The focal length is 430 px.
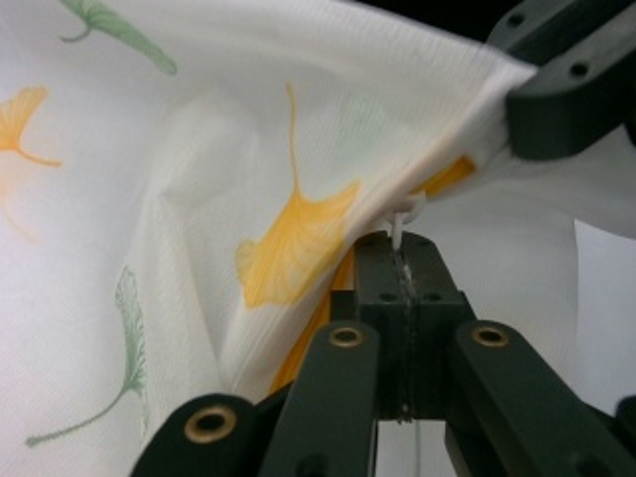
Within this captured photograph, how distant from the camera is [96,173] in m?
0.192

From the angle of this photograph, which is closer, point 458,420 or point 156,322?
point 458,420

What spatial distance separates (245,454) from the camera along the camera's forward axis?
0.173 ft

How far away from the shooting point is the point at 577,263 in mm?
181

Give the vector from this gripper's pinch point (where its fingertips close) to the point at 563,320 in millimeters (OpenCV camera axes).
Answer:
(76, 26, 49)

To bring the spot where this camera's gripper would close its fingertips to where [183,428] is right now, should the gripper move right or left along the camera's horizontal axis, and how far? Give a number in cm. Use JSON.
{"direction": "left", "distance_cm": 3.7}

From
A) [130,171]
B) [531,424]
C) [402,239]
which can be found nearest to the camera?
[531,424]

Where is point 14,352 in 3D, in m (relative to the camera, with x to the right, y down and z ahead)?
(-0.092, 0.035, 0.139)

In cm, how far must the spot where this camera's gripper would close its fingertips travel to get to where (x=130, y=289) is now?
9.9

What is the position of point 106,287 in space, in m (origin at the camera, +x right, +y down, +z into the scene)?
(-0.075, 0.017, 0.159)

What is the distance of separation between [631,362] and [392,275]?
0.131 metres

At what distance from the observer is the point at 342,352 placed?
66mm

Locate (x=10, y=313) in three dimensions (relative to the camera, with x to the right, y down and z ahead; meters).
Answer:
(-0.099, 0.024, 0.147)

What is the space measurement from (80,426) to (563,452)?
0.415 ft

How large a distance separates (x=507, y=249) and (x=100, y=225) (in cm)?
16.8

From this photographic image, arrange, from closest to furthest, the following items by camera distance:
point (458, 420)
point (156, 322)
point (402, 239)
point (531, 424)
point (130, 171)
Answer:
1. point (531, 424)
2. point (458, 420)
3. point (402, 239)
4. point (156, 322)
5. point (130, 171)

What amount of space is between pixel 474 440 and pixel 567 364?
0.109 m

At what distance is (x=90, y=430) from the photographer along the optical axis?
0.125 metres

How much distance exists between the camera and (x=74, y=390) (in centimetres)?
13.2

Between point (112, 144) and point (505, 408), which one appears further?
point (112, 144)

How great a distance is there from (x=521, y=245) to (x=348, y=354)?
0.476 ft

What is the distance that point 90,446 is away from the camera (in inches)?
4.79

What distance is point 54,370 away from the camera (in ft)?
0.446

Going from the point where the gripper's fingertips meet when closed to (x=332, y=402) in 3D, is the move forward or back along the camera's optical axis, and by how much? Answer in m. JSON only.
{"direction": "back", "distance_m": 0.055}

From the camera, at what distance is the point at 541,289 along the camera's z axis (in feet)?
0.557

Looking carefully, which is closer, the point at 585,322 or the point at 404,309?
the point at 404,309
